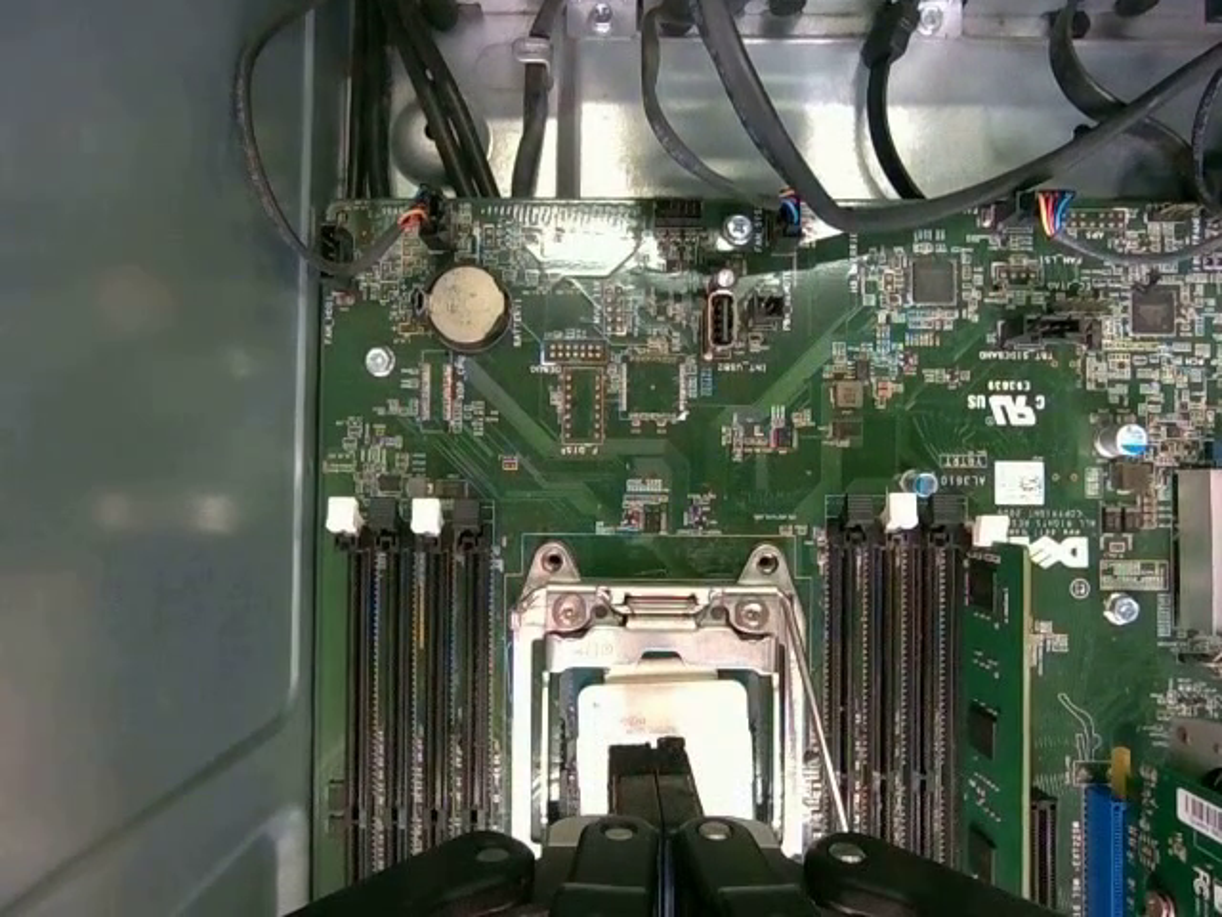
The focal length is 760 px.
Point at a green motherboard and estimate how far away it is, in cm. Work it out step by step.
Position in the image: (957, 411)
Edge pixels: (320, 545), (1177, 565)
Apparent size = sqrt((1177 - 320)**2 + (565 - 545)**2) = 857 px
True size ~ 22.4 cm
Distance = focal length * true size / apparent size = 760 * 22.4 / 857 = 19.9 cm
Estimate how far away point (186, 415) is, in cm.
14.4
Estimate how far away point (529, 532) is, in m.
0.199
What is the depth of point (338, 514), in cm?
18.2
